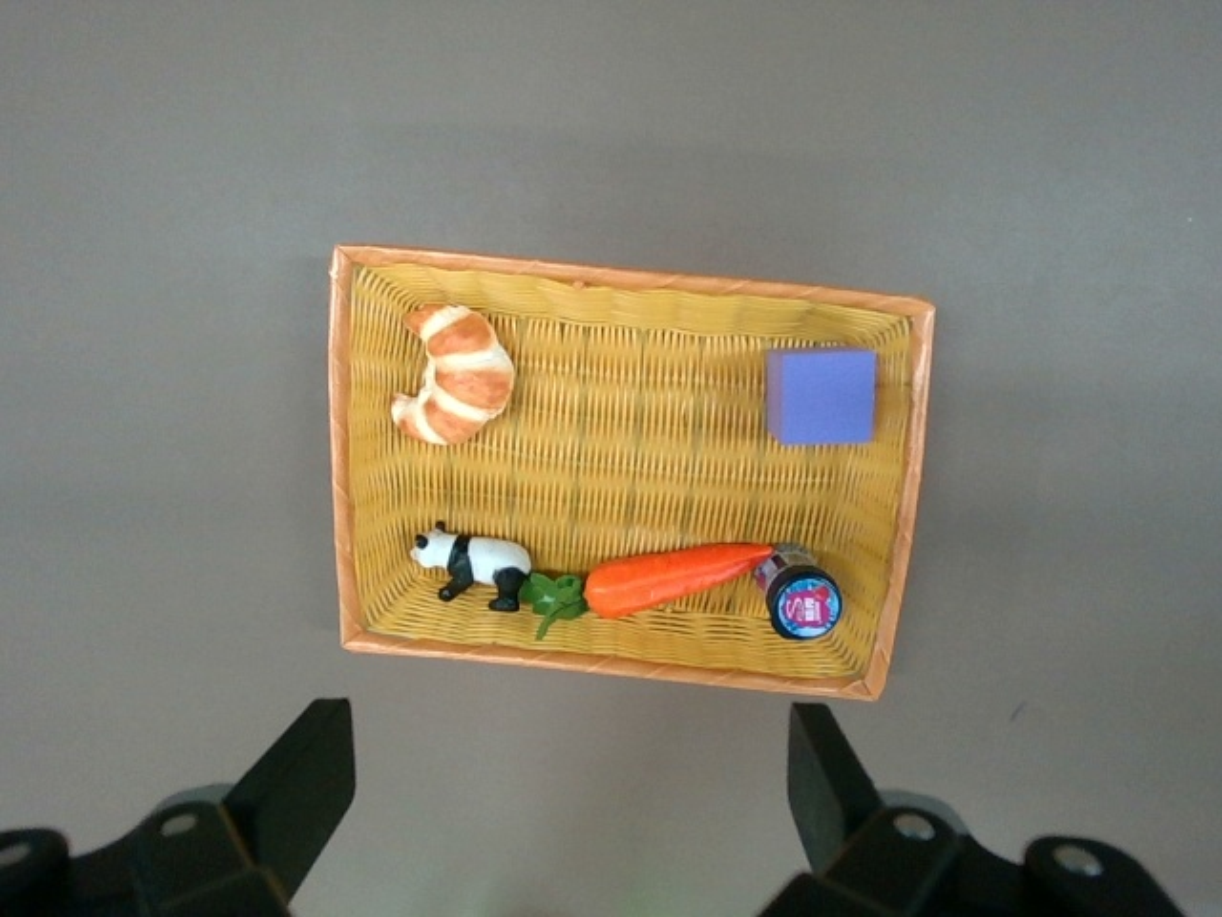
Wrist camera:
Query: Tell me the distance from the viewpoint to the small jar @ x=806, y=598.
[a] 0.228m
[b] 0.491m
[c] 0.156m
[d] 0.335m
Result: [b]
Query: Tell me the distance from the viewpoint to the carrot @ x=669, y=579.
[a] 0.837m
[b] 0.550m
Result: [b]
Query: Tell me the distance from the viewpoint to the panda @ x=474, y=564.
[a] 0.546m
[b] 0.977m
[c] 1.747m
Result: [a]
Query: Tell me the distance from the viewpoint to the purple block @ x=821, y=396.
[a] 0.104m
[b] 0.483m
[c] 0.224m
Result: [b]
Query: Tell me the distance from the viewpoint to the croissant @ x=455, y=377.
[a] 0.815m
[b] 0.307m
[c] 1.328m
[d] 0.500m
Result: [d]
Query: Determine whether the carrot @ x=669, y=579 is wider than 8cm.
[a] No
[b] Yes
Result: [a]
